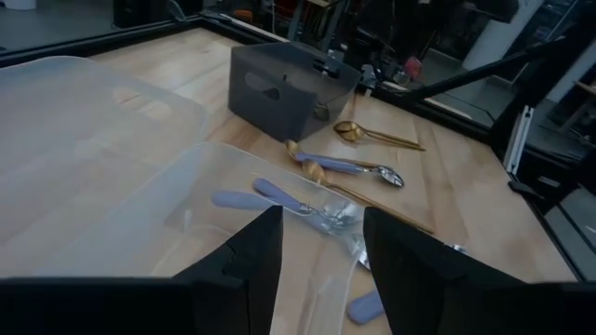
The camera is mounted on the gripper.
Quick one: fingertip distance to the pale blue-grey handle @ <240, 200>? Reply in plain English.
The pale blue-grey handle @ <240, 200> is located 6.4 inches from the end effector's fingertips.
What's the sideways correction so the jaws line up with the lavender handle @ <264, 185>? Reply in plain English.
To line the gripper up with the lavender handle @ <264, 185>, it needs to move 1.9 inches left.
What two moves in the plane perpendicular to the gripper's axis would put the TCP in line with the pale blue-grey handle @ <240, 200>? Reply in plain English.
The sideways and vertical offset from the gripper's axis to the pale blue-grey handle @ <240, 200> is 2.4 inches left and 2.3 inches down.
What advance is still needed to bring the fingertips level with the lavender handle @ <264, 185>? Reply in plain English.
The approach depth from the fingertips to the lavender handle @ <264, 185> is about 7.5 inches.
